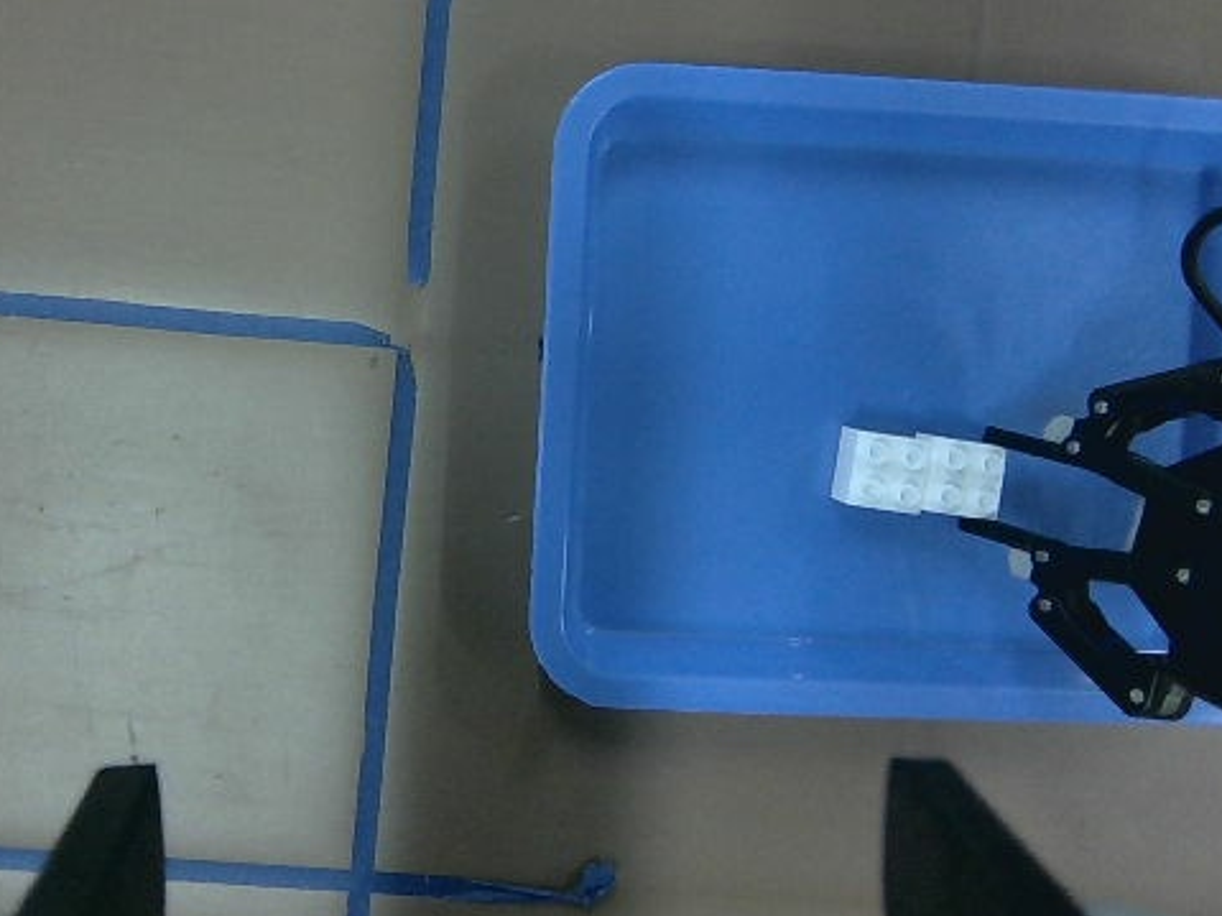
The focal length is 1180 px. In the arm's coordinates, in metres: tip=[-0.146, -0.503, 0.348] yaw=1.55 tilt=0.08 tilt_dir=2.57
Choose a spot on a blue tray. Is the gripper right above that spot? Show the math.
Blue tray: pixel (797, 256)
Spot straight below the gripper: (432, 452)
Gap right in the image ≈ 0.160 m
Gap up in the image ≈ 0.084 m
Image right, in the arm's axes = (cos(yaw), sin(yaw)) = (cos(1.55), sin(1.55)) = (0.021, 1.000)
Image up, in the arm's axes = (-sin(yaw), cos(yaw)) = (-1.000, 0.021)
Move = gap right × image right + gap up × image up = 0.160 × (0.021, 1.000) + 0.084 × (-1.000, 0.021) = (-0.081, 0.162) m
Goal = tip + move = (-0.146, -0.503) + (-0.081, 0.162) = (-0.227, -0.341) m
Distance to move = √((-0.081)² + 0.162²) = 0.181 m
Lined up (within 0.02 m)? 0.181 ≥ 0.02, so no
